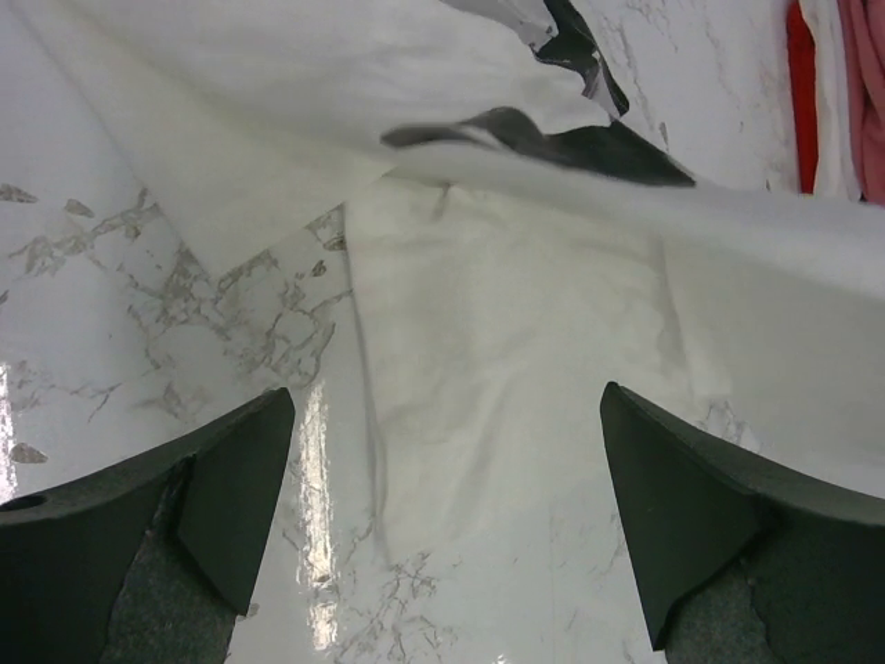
[request] Please say whether the white cloth seen at (502, 305) lies to the right of the robot's hand.
[reply] yes
[request] If the hand keeps moving straight where it points, how far until the fingertips are level with the white cloth seen at (502, 305)? Answer in centimeters. Roughly is fine.
[reply] approx. 12 cm
